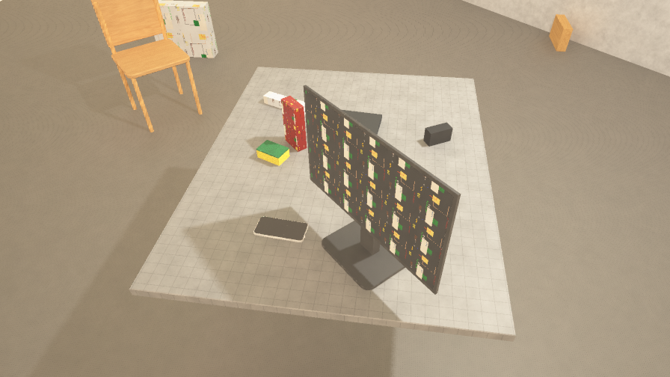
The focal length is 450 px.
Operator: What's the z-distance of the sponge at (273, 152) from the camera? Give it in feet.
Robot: About 5.1 ft
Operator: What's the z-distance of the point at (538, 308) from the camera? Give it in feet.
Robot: About 6.9 ft
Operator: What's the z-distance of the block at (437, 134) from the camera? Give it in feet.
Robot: About 5.3 ft
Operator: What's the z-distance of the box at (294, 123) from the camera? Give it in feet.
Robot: About 5.0 ft
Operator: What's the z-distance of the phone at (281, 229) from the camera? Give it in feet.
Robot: About 4.4 ft
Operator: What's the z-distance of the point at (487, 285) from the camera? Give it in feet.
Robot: About 3.9 ft
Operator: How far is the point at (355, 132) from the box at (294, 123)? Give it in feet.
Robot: About 1.8 ft
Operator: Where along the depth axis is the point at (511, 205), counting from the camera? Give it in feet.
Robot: About 8.6 ft
